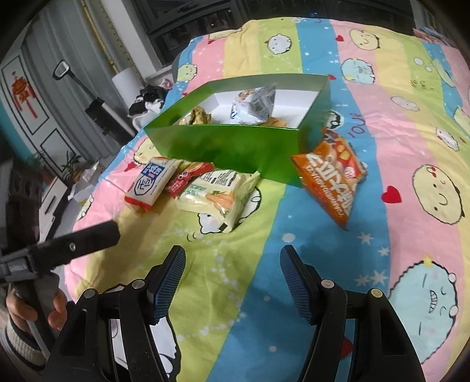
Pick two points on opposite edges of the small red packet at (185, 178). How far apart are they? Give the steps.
Real size ≈ 5.8 cm
Edge pixels: (168, 191), (207, 162)
Apparent size = √((207 − 168)² + (191 − 162)²) = 49 px
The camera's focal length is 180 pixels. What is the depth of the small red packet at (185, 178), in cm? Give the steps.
Distance = focal length × real size / apparent size = 180 × 5.8 / 49 = 21.3 cm
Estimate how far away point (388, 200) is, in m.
0.139
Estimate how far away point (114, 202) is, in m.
0.279
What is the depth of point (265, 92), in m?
0.204
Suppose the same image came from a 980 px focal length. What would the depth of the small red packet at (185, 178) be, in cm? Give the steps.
Distance = focal length × real size / apparent size = 980 × 5.8 / 49 = 116.0 cm
